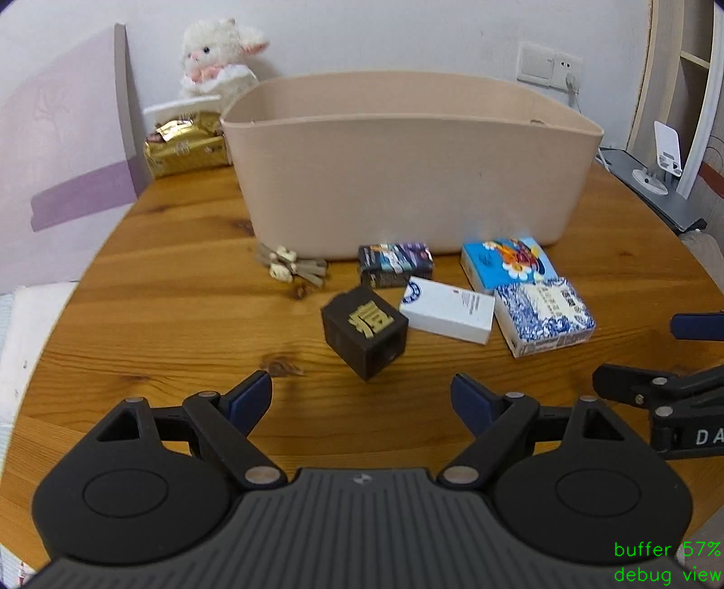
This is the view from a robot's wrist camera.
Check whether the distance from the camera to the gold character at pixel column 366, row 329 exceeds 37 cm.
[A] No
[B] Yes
[A]
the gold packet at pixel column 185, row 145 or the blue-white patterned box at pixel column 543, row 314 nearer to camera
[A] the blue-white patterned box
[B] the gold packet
[A]
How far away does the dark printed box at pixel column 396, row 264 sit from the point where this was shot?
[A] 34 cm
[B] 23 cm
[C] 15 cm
[B]
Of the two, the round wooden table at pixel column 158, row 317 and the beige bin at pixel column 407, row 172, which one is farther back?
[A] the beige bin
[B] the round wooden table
[B]
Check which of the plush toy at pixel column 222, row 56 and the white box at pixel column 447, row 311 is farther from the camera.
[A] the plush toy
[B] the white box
[A]
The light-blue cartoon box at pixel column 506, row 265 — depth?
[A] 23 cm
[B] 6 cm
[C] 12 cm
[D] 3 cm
[A]
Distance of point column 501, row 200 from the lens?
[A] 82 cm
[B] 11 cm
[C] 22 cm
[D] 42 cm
[C]
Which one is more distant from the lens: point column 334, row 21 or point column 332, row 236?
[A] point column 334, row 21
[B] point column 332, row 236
[A]
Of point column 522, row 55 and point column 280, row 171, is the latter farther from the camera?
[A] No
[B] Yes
[A]
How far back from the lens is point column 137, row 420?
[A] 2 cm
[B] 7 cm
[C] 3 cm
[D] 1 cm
[B]
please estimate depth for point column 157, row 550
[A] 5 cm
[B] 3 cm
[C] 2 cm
[B]
